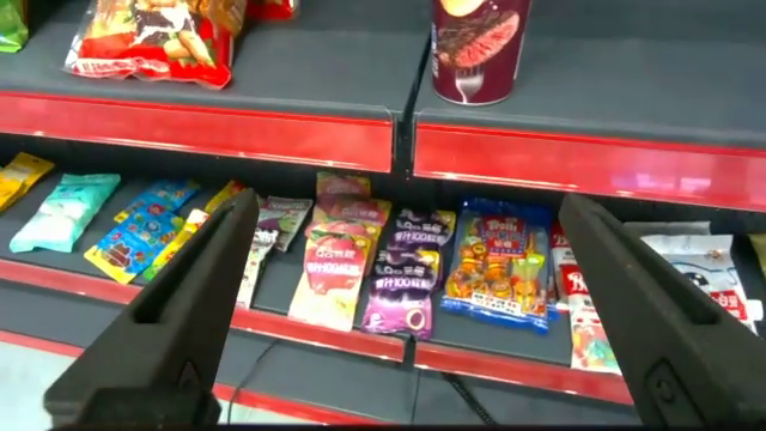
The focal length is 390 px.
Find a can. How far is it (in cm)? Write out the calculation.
Location: (476, 25)
Endpoints: (432, 52), (520, 52)
Size in the image = 520 - 432 = 88 px
Real size ≈ 6.1 cm
Distance from the camera = focal length · real size / size in the image = 390 · 6.1 / 88 = 27.0 cm
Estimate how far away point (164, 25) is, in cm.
34.6
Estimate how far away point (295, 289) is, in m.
0.676
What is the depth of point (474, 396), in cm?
89.8
